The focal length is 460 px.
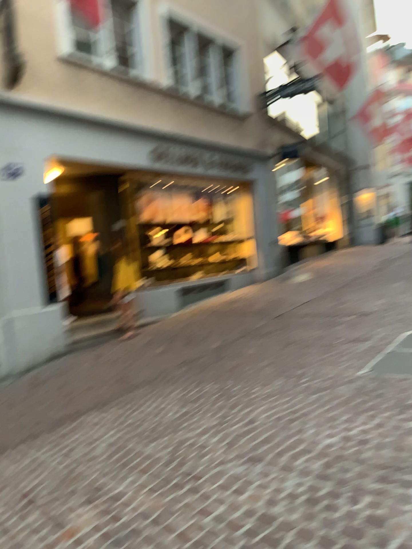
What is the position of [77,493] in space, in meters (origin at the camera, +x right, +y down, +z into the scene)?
(-0.81, 1.42, 2.89)

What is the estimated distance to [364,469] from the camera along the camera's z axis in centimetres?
245

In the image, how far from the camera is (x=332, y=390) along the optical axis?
3.64 meters

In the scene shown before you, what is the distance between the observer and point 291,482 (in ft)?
8.11

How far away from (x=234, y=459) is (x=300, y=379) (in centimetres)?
137

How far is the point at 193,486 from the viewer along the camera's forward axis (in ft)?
8.71

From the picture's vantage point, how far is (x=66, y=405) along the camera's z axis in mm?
4816

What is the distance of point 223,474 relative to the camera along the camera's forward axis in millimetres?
2721

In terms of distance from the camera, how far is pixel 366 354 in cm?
439

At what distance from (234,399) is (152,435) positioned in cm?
79

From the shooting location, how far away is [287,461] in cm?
270

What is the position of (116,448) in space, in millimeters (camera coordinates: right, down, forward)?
(-676, 1364, 3469)

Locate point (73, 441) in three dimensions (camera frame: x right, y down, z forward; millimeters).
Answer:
(-1093, 1435, 3785)

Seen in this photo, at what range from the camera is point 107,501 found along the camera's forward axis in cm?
270
